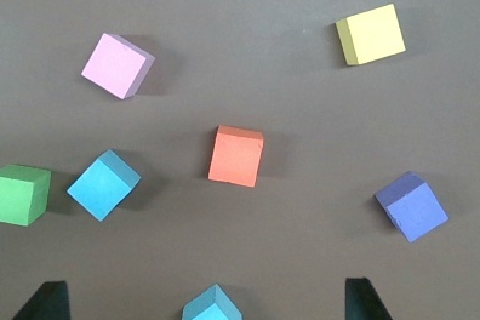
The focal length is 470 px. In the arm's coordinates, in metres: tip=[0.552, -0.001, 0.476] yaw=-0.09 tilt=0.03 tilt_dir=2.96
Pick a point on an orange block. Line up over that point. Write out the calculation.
Orange block: at (238, 146)
Spot straight below the gripper: (238, 118)
Error right in the image ≈ 0.002 m
Error up in the image ≈ -0.028 m
Image right, in the arm's axes = (cos(yaw), sin(yaw)) = (cos(-0.09), sin(-0.09)) = (0.996, -0.090)
Image up, in the arm's axes = (-sin(yaw), cos(yaw)) = (0.090, 0.996)
Move = error right · image right + error up · image up = 0.002 · (0.996, -0.090) + (-0.028) · (0.090, 0.996) = (-0.001, -0.028) m
Goal = tip + move = (0.552, -0.001) + (-0.001, -0.028) = (0.551, -0.029) m
Length of the move = √((-0.001)² + (-0.028)²) = 0.028 m
Lined up already (within 0.02 m)? 0.028 ≥ 0.02, so no
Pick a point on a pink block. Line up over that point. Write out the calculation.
Pink block: at (119, 64)
Spot straight below the gripper: (238, 118)
Error right in the image ≈ -0.141 m
Error up in the image ≈ 0.076 m
Image right, in the arm's axes = (cos(yaw), sin(yaw)) = (cos(-0.09), sin(-0.09)) = (0.996, -0.090)
Image up, in the arm's axes = (-sin(yaw), cos(yaw)) = (0.090, 0.996)
Move = error right · image right + error up · image up = -0.141 · (0.996, -0.090) + 0.076 · (0.090, 0.996) = (-0.134, 0.088) m
Goal = tip + move = (0.552, -0.001) + (-0.134, 0.088) = (0.418, 0.087) m
Length of the move = √((-0.134)² + 0.088²) = 0.160 m
Lined up already (within 0.02 m)? 0.160 ≥ 0.02, so no
